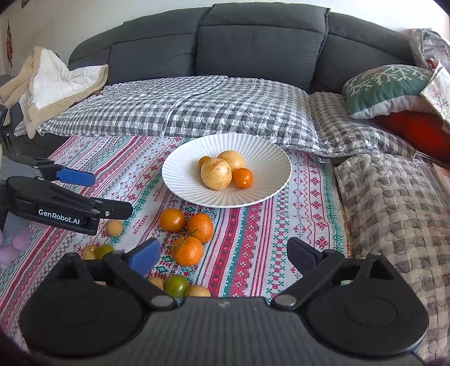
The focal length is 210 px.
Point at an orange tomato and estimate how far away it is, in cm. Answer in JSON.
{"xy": [242, 174], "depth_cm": 32.8}
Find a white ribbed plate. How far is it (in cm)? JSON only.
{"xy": [267, 168], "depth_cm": 35.3}
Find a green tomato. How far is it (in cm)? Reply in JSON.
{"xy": [176, 286], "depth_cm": 20.5}
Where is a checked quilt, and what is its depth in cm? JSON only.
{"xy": [211, 109], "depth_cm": 49.0}
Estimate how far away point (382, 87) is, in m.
0.34
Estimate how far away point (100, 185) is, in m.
0.36
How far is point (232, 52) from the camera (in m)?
0.78
